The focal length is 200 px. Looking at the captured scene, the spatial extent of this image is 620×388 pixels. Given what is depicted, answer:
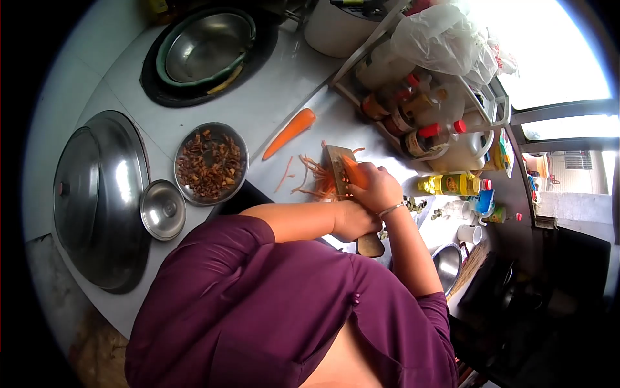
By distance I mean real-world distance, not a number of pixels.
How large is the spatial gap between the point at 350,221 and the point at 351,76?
1.477 feet

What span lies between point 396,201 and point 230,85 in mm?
518

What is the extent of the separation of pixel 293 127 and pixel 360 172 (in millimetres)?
226

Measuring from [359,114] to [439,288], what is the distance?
55.7 cm

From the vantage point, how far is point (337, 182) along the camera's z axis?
18.59 inches

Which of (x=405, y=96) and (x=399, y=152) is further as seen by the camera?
(x=399, y=152)

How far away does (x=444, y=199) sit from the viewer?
0.73 meters

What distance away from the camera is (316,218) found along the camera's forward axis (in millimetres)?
340

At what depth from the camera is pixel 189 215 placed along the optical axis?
0.41 metres

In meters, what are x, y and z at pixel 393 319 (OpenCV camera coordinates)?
(0.085, 0.150, 0.207)

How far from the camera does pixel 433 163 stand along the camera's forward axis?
2.110 feet

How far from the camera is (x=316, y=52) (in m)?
0.49

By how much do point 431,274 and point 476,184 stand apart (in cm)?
40.9

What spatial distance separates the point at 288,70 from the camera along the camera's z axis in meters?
0.48

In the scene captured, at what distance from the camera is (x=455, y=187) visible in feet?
1.86

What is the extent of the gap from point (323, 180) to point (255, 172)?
19.3 cm

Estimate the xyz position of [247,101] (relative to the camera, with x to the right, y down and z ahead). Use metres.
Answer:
(-0.208, -0.265, 0.457)

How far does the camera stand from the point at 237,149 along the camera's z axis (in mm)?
453

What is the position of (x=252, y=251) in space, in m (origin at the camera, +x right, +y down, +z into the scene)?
(-0.091, 0.064, 0.232)

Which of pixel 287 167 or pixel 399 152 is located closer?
pixel 287 167
